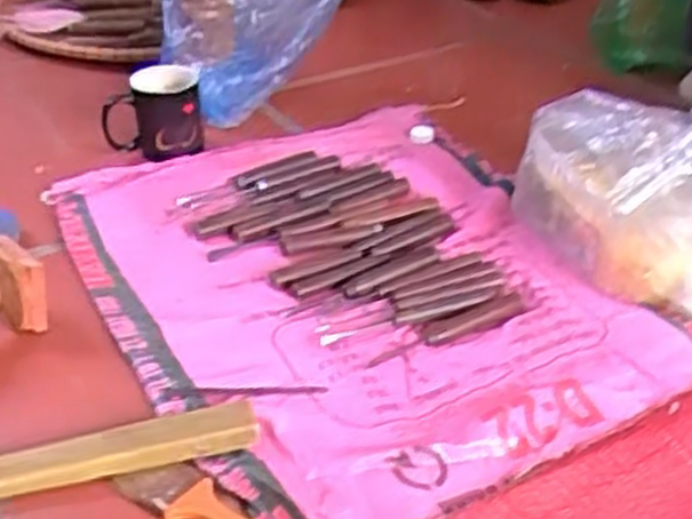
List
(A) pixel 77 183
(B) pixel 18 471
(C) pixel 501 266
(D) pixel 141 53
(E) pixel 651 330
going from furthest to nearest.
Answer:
(D) pixel 141 53, (A) pixel 77 183, (C) pixel 501 266, (E) pixel 651 330, (B) pixel 18 471

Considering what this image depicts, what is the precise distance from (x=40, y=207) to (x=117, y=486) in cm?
42.6

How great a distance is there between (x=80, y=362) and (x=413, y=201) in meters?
0.39

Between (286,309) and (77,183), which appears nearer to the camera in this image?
(286,309)

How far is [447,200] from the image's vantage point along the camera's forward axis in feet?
3.30

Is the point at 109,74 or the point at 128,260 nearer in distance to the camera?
the point at 128,260

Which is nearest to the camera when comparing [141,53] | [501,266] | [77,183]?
[501,266]

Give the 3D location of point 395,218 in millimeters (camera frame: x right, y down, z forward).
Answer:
(53, -44, 982)

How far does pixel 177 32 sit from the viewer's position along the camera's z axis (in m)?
1.13

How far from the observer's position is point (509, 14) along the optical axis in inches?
57.54

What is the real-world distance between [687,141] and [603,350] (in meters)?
0.20

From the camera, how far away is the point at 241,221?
0.99 metres

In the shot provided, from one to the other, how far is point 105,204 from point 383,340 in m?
0.38

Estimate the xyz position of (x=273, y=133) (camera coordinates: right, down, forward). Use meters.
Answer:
(-0.091, -0.160, 1.170)

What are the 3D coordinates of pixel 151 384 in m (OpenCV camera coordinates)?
(-0.164, 0.106, 0.788)

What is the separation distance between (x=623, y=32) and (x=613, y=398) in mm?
659

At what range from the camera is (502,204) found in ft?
3.35

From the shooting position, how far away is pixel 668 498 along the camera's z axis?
0.67 m

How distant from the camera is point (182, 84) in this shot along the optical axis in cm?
108.3

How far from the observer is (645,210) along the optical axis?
84.6cm

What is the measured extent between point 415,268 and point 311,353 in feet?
0.53

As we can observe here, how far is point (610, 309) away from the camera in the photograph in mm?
860

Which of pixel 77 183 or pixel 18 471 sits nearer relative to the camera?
pixel 18 471
